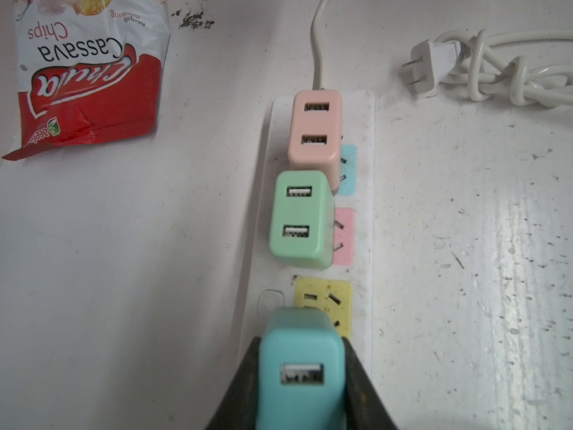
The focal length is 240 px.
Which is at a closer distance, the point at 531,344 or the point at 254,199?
the point at 531,344

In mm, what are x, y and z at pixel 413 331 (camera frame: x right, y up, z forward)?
(82, -69, 152)

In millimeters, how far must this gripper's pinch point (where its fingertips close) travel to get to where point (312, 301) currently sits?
51

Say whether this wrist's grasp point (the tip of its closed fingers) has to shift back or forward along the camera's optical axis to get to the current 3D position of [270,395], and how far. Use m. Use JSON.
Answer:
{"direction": "back", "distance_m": 0.025}

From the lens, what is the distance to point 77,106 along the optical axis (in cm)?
25.2

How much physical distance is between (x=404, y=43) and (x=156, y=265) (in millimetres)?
282

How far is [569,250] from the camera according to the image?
0.14 metres

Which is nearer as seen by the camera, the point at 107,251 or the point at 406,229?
the point at 406,229

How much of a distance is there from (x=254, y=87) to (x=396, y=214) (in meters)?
0.17

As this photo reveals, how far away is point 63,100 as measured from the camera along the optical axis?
10.07 inches

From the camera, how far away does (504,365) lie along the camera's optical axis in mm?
135

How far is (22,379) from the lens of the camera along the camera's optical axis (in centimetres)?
22.7

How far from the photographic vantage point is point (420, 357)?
0.483 ft

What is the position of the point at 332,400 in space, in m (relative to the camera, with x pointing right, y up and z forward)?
(0.014, -0.050, 0.070)

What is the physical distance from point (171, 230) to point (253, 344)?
164 millimetres

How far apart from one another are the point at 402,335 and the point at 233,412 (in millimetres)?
129

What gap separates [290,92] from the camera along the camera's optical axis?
0.22 m

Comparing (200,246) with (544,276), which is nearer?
(544,276)

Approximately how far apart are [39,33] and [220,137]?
0.739ft

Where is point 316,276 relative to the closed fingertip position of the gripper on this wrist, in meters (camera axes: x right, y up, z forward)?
(0.014, 0.014, 0.052)

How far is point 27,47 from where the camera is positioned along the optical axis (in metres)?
0.27

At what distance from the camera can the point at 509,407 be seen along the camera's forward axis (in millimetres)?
130

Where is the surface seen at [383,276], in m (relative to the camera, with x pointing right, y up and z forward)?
(0.067, -0.039, 0.164)

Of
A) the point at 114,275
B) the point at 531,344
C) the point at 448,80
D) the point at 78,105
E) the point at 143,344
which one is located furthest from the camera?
the point at 78,105

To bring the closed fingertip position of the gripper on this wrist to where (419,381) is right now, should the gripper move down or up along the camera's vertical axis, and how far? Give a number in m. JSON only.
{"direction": "down", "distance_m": 0.046}

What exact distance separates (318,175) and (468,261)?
0.12m

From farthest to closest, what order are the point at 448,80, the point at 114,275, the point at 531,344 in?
the point at 114,275 > the point at 448,80 > the point at 531,344
